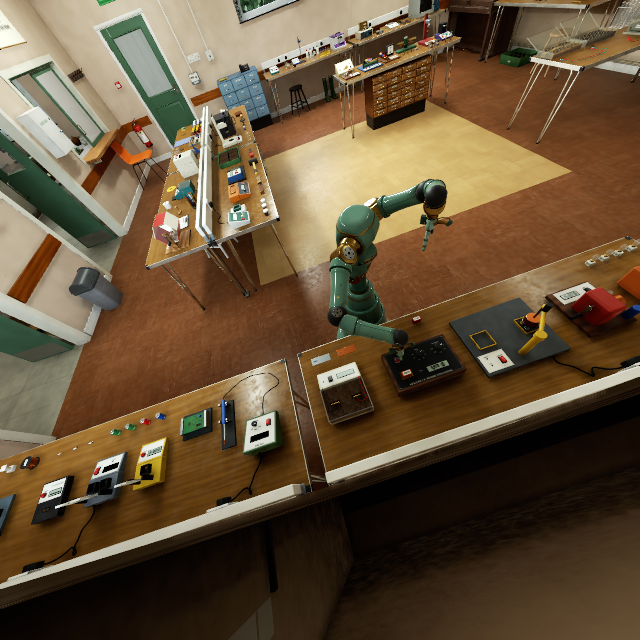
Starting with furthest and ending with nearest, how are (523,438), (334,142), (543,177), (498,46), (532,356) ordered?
(498,46) > (334,142) > (543,177) > (523,438) > (532,356)

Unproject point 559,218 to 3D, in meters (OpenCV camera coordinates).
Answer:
(2.323, -0.985, 2.361)

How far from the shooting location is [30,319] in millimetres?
2456

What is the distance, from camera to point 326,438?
1.054 m

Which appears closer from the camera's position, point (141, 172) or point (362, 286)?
point (362, 286)

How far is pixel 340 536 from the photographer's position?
126.1 centimetres

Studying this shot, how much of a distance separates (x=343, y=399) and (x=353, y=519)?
0.962 meters

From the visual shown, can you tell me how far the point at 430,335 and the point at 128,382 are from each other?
280.2cm

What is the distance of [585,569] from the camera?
602 millimetres

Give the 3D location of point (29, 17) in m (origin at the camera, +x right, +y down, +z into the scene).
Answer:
(-4.500, -4.686, 3.771)

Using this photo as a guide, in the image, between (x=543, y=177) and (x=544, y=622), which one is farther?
(x=543, y=177)

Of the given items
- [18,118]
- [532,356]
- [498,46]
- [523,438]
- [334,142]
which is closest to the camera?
[532,356]

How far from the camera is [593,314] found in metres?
1.013

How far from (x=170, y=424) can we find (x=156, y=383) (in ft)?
4.485

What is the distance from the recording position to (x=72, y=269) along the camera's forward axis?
9.874 ft

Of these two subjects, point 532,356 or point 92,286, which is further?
point 92,286

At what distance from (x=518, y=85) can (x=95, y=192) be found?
7050 mm

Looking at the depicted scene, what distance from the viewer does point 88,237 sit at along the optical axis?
405.3 centimetres

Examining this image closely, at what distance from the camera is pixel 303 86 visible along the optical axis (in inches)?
217.81

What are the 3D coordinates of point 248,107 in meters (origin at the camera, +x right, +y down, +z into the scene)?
(-1.530, -4.549, 5.210)

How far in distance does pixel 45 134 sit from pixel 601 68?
799.5cm

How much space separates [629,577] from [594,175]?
144.23 inches

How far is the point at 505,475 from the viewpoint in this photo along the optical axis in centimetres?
143.5
